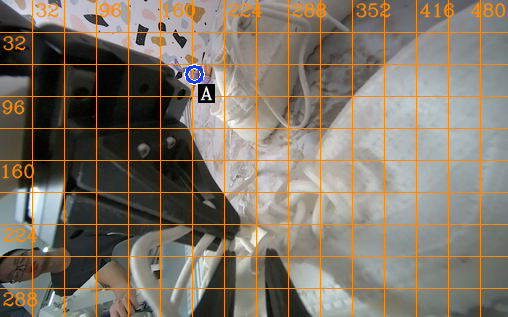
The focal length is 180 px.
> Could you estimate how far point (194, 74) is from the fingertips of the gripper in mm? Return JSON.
{"result_mm": 439}
